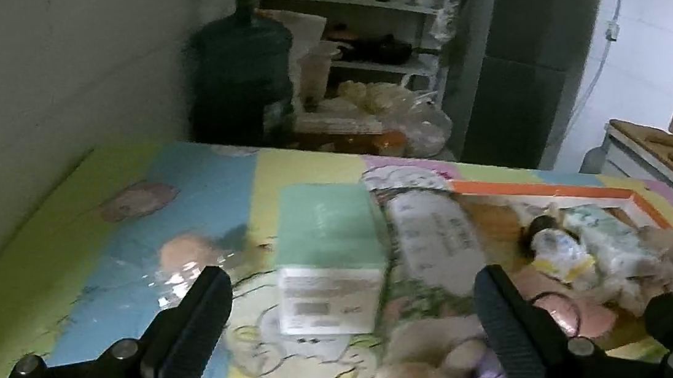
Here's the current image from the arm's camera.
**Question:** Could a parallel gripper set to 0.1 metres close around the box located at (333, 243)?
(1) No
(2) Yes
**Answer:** (2)

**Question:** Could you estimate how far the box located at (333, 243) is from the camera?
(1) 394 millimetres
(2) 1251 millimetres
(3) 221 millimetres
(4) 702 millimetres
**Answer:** (3)

